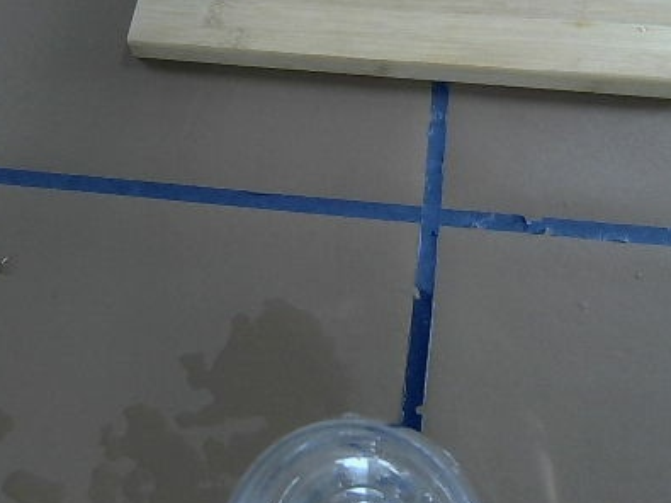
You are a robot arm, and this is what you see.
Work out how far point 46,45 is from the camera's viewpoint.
Depth: 48.2 cm.

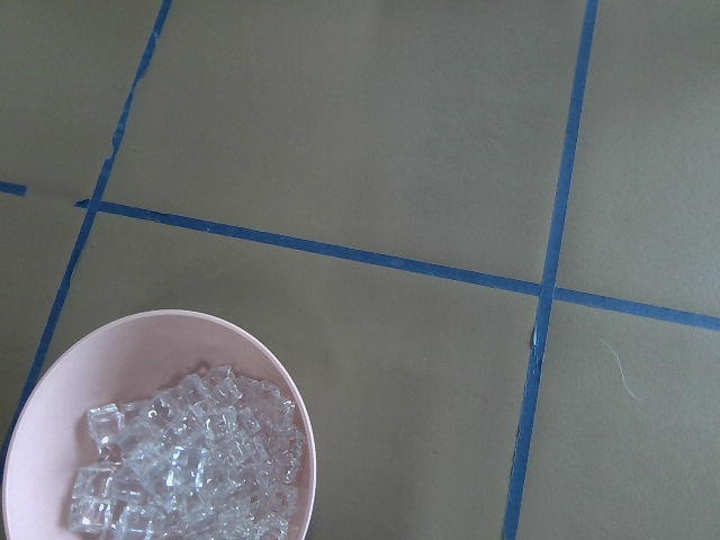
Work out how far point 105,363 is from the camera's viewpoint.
Depth: 36.8 cm.

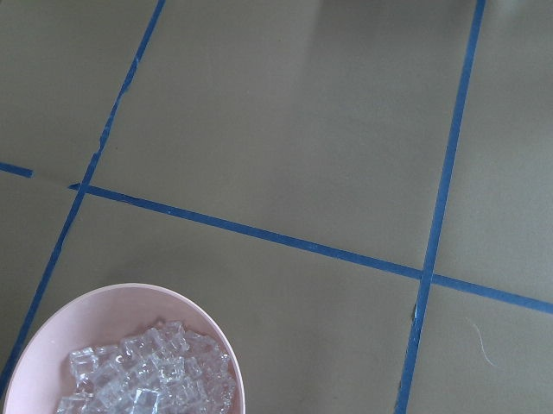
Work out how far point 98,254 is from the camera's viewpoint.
Depth: 45.4 cm.

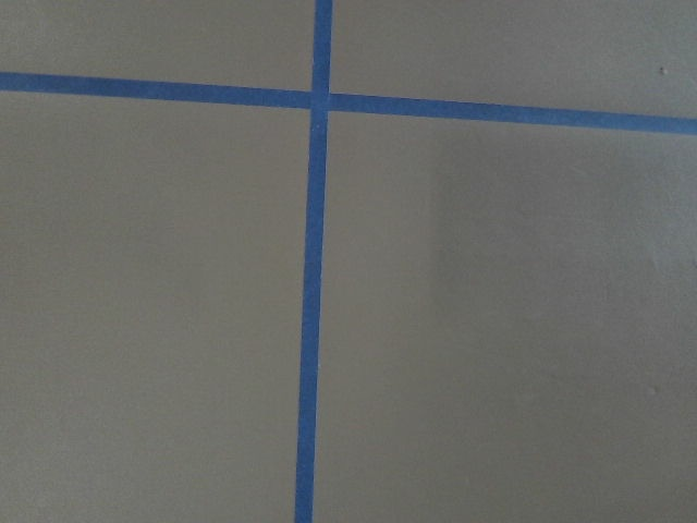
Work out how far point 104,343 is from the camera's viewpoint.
Depth: 27.5 cm.

